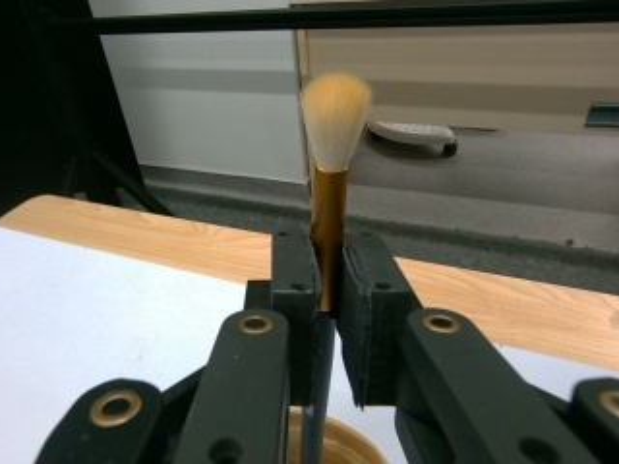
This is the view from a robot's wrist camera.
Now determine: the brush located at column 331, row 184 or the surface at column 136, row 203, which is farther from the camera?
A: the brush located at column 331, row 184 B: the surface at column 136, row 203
B
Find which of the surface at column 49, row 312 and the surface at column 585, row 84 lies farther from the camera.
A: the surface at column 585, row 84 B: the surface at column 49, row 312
A
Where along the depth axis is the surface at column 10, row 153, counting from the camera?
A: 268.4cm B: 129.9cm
B
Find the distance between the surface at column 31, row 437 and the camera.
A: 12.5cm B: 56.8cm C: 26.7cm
C
